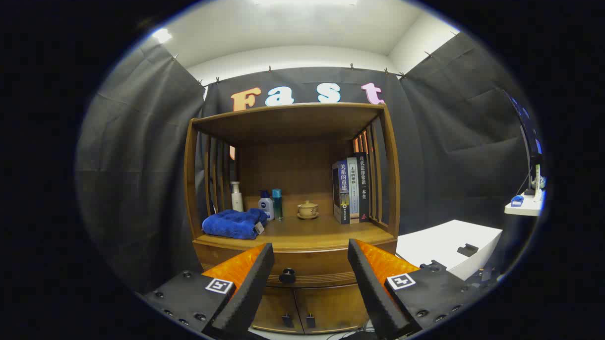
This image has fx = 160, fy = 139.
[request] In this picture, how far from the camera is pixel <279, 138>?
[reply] The depth is 26.4in.
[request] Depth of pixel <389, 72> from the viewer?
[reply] Approximately 44.3in.
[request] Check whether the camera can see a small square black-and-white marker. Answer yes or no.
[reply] yes
